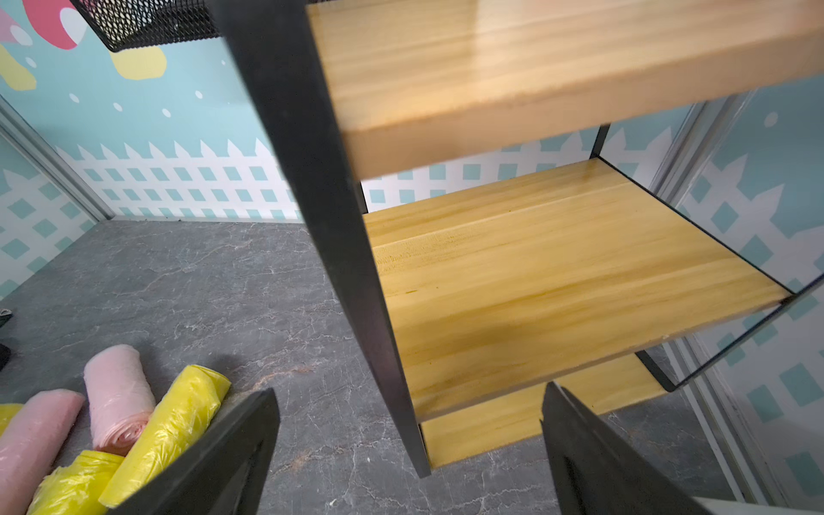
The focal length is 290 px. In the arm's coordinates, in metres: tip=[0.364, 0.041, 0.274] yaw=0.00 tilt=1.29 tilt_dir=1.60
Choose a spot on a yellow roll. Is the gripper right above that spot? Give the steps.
Yellow roll: pixel (187, 408)
Where the gripper would land: below the image
Offset right in the image ≈ -0.277 m
Offset up in the image ≈ 0.088 m
Image right, in the arm's axes = (cos(yaw), sin(yaw)) = (cos(0.00), sin(0.00)) = (1.000, 0.000)
Image up, in the arm's axes = (-sin(yaw), cos(yaw)) = (0.000, 1.000)
Move = offset right · image right + offset up · image up = -0.277 · (1.000, 0.000) + 0.088 · (0.000, 1.000) = (-0.277, 0.088) m
New position = tip + move = (0.364, 0.041) + (-0.277, 0.088) = (0.087, 0.129) m
Length of the move = √((-0.277)² + 0.088²) = 0.291 m
Lined up (within 0.02 m)? 0.291 ≥ 0.02, so no
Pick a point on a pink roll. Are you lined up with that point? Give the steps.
Pink roll: pixel (121, 399)
Where the gripper would land: below the image
Offset right in the image ≈ -0.367 m
Offset up in the image ≈ 0.099 m
Image right, in the arm's axes = (cos(yaw), sin(yaw)) = (cos(0.00), sin(0.00)) = (1.000, 0.000)
Image up, in the arm's axes = (-sin(yaw), cos(yaw)) = (0.000, 1.000)
Move = offset right · image right + offset up · image up = -0.367 · (1.000, 0.000) + 0.099 · (0.000, 1.000) = (-0.367, 0.099) m
New position = tip + move = (0.364, 0.041) + (-0.367, 0.099) = (-0.003, 0.140) m
Length of the move = √((-0.367)² + 0.099²) = 0.380 m
Lined up (within 0.02 m)? 0.380 ≥ 0.02, so no
